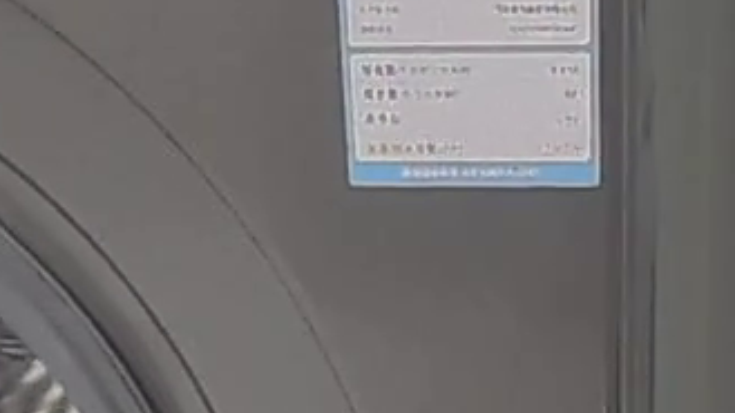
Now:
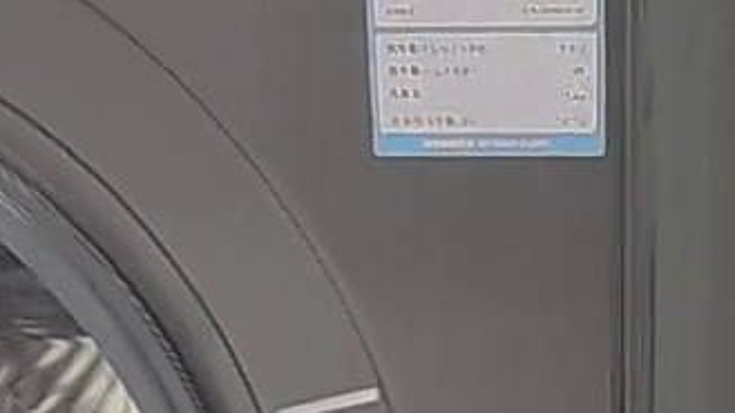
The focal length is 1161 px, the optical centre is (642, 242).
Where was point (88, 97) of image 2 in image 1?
[46, 119]
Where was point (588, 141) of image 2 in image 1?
[580, 168]
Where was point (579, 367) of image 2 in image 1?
[572, 409]
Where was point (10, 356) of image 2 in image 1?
out of view
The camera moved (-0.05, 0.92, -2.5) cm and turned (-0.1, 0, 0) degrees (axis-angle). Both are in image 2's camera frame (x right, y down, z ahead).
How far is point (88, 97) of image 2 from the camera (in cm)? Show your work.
In image 1: (46, 119)
Lens distortion: too large to triangulate
Depth ≈ 33.7 cm
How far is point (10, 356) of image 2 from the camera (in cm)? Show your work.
In image 1: out of view, so can't triangulate
Depth ≈ 69.6 cm
